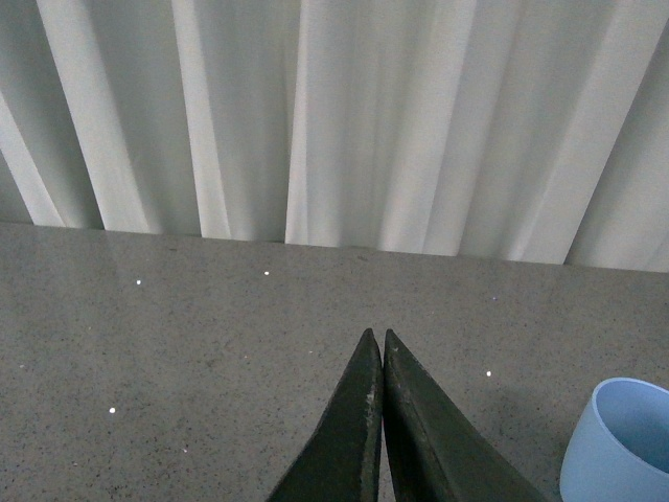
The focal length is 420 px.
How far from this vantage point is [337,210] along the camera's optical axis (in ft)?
2.000

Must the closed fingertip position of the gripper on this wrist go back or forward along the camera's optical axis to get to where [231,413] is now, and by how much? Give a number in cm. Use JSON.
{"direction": "forward", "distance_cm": 28.1}

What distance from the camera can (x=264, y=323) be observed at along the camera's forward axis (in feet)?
1.610

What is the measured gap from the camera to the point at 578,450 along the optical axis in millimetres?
298

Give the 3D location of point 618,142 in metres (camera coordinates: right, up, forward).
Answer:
(0.376, 0.151, 0.546)

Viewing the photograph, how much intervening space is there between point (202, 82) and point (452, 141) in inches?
12.50

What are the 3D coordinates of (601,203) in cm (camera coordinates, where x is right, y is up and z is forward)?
(38.5, 7.7, 59.4)

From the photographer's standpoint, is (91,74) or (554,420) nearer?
(554,420)

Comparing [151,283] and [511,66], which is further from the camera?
[151,283]

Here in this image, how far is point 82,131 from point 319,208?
1.097ft

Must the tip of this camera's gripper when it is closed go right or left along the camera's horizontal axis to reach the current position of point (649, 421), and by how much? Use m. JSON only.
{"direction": "right", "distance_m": 0.224}

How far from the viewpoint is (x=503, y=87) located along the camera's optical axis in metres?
0.508

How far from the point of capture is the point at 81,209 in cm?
65.6

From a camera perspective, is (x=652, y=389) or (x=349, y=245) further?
(x=349, y=245)

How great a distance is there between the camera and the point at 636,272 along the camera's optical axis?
622mm

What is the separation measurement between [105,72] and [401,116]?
0.371 meters

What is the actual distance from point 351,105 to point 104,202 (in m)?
0.397

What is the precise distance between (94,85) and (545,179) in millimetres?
592

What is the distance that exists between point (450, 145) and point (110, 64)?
43.5cm

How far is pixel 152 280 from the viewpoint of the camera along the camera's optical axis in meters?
0.554

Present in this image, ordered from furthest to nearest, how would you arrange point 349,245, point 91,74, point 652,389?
point 349,245
point 91,74
point 652,389

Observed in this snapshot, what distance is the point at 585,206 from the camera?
57.6 centimetres

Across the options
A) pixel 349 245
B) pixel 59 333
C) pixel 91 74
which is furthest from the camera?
pixel 349 245

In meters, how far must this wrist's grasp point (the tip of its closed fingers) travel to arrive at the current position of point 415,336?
0.399

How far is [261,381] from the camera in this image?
418 millimetres

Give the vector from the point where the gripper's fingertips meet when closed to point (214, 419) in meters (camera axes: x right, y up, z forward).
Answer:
(-0.117, -0.126, 0.275)

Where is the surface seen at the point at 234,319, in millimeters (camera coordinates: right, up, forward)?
(-118, -74, 496)
